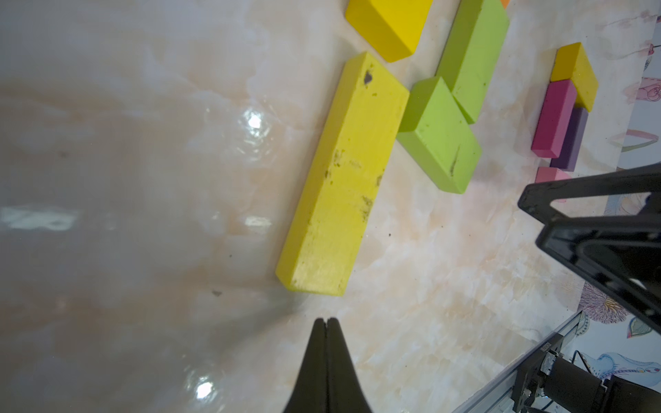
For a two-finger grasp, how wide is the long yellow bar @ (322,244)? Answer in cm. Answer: 2.9 cm
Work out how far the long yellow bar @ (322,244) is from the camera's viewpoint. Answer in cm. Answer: 8.7 cm
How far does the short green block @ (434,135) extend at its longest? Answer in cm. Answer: 6.3 cm
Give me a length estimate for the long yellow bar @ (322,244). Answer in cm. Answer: 8.5 cm
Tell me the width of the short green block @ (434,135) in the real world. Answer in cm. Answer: 3.5 cm
